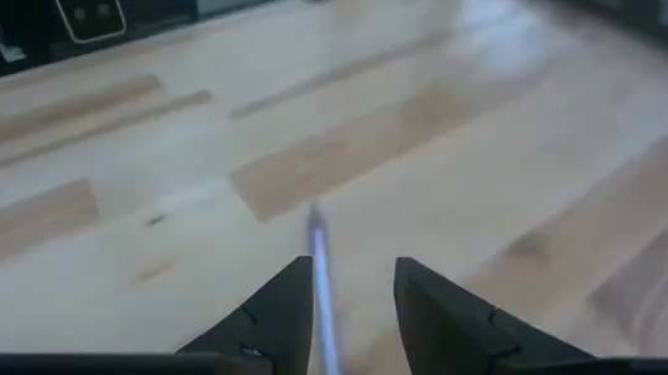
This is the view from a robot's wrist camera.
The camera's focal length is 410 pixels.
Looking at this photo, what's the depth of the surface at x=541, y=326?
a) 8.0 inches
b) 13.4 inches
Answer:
a) 8.0 inches
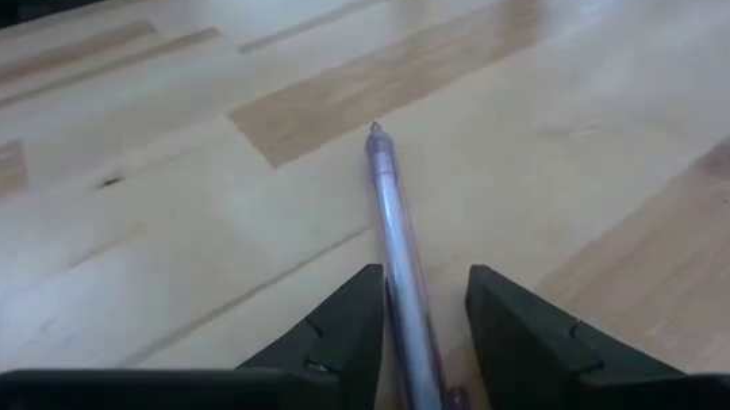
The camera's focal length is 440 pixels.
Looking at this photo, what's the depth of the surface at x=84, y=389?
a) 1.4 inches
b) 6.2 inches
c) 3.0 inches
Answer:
a) 1.4 inches
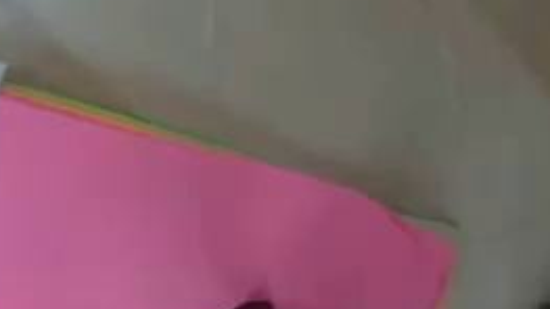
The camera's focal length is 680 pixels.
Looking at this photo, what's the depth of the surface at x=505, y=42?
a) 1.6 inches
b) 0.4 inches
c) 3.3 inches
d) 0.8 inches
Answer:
c) 3.3 inches
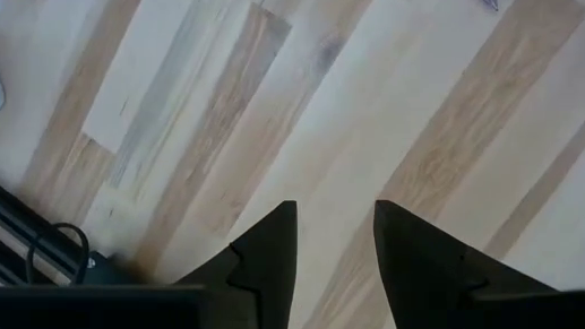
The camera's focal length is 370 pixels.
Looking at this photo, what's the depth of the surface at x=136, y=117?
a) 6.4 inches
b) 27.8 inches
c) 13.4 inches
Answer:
c) 13.4 inches
